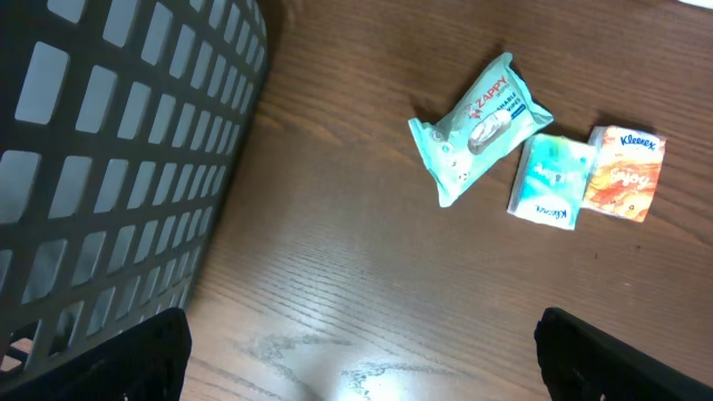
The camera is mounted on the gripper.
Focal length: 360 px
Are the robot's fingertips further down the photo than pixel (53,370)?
No.

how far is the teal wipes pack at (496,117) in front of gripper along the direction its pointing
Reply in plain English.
Along where the gripper points, the separation between its tips and the teal wipes pack at (496,117) is 226 millimeters.

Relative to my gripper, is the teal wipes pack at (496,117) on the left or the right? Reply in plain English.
The teal wipes pack at (496,117) lies to the gripper's right.

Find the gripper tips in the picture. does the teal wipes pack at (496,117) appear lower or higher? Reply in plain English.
In the picture, the teal wipes pack at (496,117) appears higher than the gripper tips.

